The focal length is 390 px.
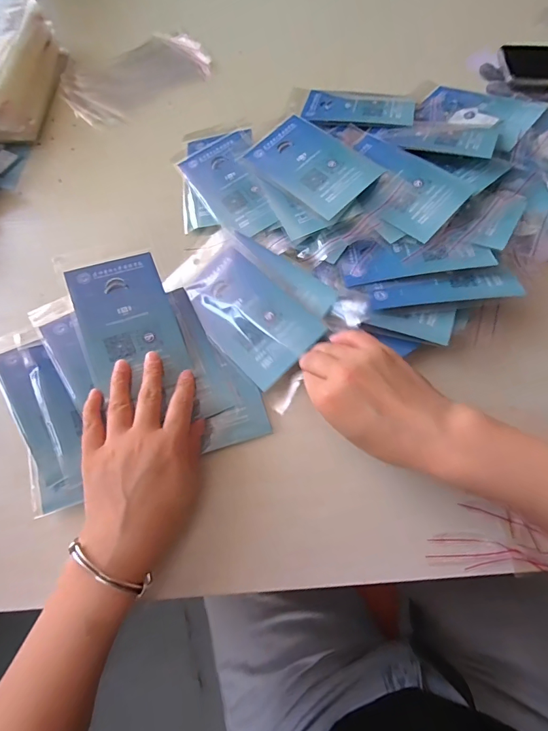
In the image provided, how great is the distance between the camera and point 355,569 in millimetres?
295

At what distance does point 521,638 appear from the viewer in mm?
411

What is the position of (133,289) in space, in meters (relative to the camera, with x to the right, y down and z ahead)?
(-0.132, -0.071, 0.363)

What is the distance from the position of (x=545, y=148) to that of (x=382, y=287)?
0.258m

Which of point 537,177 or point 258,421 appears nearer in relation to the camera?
point 258,421

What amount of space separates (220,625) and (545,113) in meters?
0.712

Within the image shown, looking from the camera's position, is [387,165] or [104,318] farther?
[387,165]

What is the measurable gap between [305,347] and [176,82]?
451 millimetres

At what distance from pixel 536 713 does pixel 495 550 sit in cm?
22.4

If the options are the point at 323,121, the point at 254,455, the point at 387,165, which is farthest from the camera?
the point at 323,121

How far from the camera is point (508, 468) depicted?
22.7 cm

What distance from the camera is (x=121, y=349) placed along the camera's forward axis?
342 mm

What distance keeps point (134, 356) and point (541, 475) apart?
12.18 inches

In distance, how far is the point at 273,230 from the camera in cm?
40.0

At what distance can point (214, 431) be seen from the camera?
0.332 meters

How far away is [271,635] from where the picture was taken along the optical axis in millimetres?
447

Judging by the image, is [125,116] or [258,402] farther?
[125,116]

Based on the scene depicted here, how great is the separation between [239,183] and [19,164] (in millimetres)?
298

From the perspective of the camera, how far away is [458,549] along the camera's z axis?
0.291 m

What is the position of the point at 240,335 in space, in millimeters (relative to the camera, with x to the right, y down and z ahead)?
(-31, -28, 359)

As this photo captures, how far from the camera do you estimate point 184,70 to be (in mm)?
543

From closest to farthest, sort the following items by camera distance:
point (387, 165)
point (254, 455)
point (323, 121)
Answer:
point (254, 455), point (387, 165), point (323, 121)

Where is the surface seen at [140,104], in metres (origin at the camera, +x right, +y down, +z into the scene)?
(-0.180, -0.351, 0.521)
